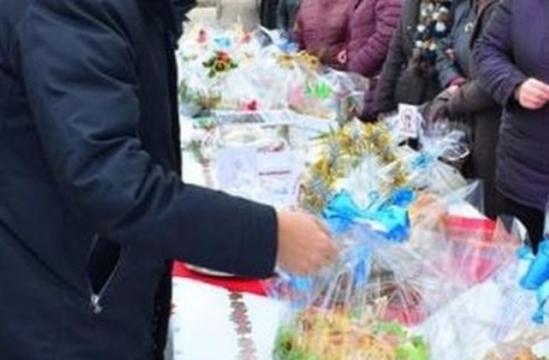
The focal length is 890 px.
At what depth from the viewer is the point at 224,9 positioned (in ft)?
27.4

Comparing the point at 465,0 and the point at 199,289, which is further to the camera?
the point at 465,0

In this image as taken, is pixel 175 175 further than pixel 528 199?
No

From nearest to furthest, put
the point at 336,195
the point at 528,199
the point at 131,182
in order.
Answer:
1. the point at 131,182
2. the point at 336,195
3. the point at 528,199

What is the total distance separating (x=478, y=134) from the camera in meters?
3.24

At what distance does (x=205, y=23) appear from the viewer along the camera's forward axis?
22.0 feet

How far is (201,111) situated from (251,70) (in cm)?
27

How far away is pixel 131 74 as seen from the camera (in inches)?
48.8

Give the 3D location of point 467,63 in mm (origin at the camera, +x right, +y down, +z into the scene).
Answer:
(795, -481, 3622)

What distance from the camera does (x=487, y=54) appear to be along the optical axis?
2.74 meters

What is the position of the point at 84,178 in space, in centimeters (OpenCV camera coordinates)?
(-25, 0, 118)

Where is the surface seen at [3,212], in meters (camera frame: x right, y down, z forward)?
(-0.40, 0.05, 1.33)

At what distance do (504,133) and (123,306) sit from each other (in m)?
1.74

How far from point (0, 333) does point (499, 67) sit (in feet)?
5.90

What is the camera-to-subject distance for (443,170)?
2390mm

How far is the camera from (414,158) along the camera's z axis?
2228mm

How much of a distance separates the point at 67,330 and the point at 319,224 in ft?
1.33

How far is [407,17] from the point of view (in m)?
4.02

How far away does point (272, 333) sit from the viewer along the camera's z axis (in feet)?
5.62

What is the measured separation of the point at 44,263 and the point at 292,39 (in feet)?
14.8

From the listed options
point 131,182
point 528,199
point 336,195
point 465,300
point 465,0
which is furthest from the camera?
point 465,0

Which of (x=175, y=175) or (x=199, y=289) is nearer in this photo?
(x=175, y=175)

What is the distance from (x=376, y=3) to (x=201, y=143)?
2036 mm
